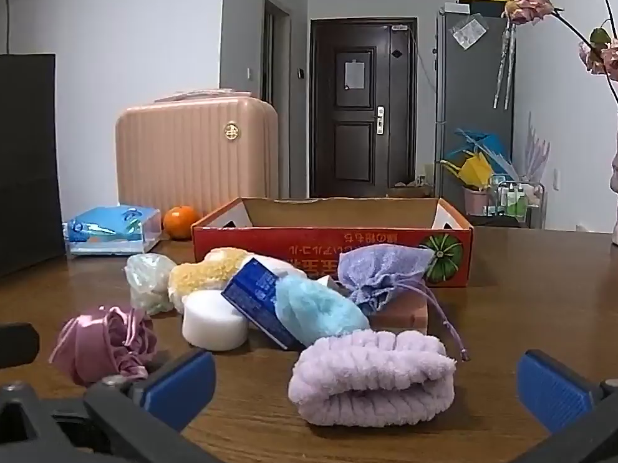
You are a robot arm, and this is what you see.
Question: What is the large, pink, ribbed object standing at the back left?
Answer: It is a hard-shell suitcase.

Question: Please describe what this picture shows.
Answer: The picture shows a wooden table holding an assortment of soft and small household items, with two blue-padded gripper fingers in the foreground and a room with a door behind.

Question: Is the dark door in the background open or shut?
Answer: The dark door is shut.

